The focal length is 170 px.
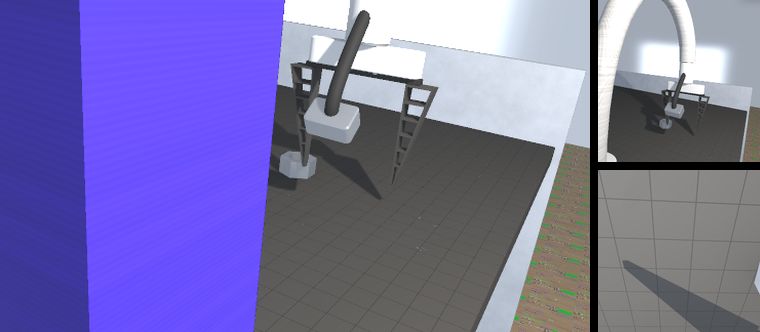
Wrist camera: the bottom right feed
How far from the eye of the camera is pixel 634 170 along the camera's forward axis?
8.1cm

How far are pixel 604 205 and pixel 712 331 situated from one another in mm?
144

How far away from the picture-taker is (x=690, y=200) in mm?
89

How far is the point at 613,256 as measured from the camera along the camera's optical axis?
0.111 metres

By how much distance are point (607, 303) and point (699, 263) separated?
0.268 ft

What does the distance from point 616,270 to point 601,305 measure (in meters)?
0.042

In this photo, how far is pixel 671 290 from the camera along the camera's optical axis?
128mm

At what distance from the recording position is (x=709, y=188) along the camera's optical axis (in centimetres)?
8.5

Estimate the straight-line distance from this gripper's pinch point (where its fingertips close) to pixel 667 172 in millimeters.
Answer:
49

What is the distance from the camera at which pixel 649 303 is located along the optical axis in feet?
0.452

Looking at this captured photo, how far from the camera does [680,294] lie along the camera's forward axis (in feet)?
0.431

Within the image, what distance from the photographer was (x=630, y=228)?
0.099m

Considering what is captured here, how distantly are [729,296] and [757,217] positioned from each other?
0.222 feet

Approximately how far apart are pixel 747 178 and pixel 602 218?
8.0 centimetres

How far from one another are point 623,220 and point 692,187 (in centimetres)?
4.3

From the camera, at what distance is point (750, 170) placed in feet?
0.261

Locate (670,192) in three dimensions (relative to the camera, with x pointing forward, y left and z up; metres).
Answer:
(0.086, 0.004, 0.030)

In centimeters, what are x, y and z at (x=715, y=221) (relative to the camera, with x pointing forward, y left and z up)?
(9.5, -2.1, 1.7)

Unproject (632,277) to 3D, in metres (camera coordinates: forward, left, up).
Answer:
(0.121, 0.033, -0.019)
